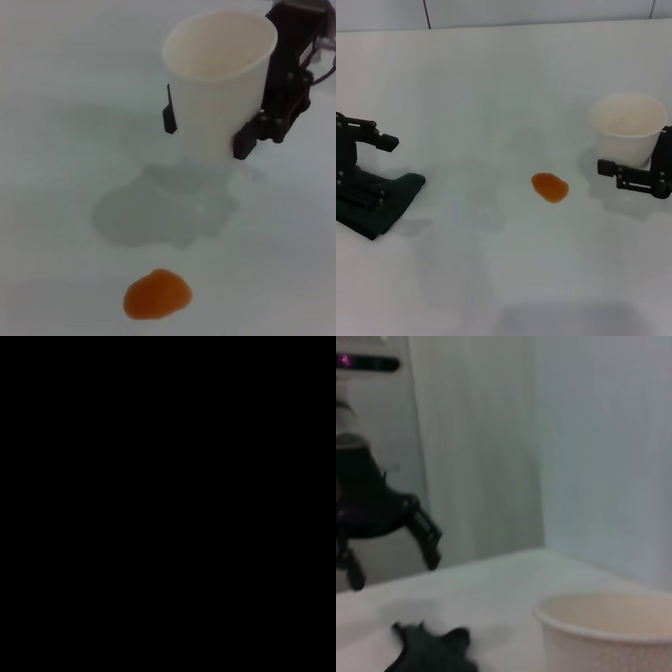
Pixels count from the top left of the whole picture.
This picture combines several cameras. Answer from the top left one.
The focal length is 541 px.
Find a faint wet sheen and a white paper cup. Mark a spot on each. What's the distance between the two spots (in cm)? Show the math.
Faint wet sheen: at (165, 212), depth ≈ 47.3 cm
White paper cup: at (215, 88), depth ≈ 33.6 cm
Offset in the image plane ≈ 8.1 cm
Depth offset = 47.3 - 33.6 = 13.7 cm
Distance = sqrt(offset in the image plane^2 + depth offset^2) = sqrt(8.1^2 + 13.7^2) = 15.9 cm
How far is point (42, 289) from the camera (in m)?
0.404
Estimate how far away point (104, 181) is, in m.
0.502
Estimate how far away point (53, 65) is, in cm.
66.5
